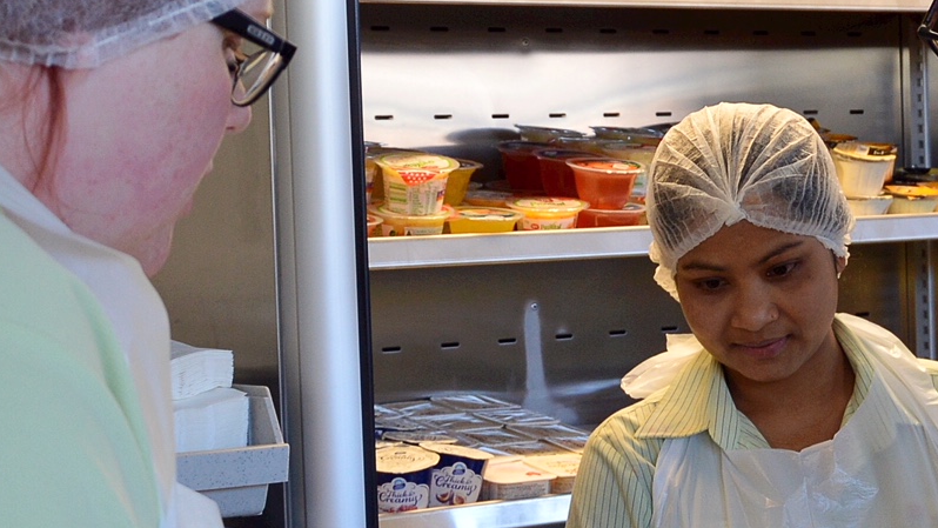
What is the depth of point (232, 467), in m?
2.344
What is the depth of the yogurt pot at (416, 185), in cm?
292.2
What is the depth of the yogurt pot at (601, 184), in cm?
317.6
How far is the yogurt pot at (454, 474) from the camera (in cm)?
292.6
